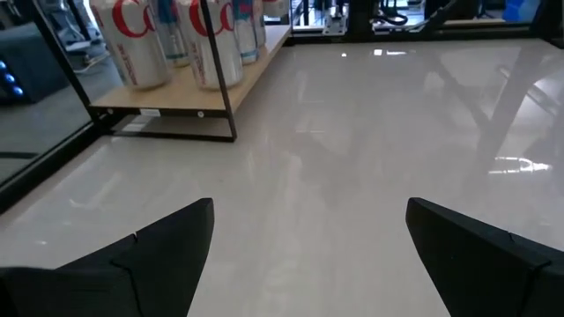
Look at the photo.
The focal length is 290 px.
- end effector tip to the can near x=124, y=16 distance: 35 cm
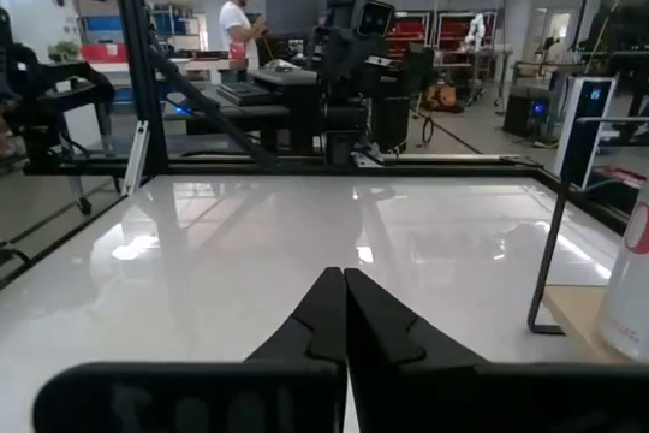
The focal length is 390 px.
- end effector tip to the can distance: 23 cm
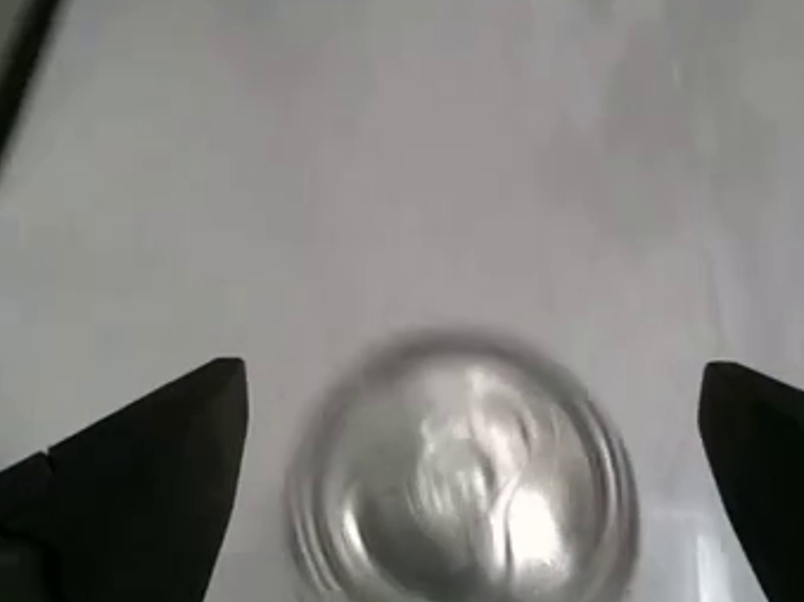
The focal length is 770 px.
- end effector tip to the round metal can distance: 13 cm
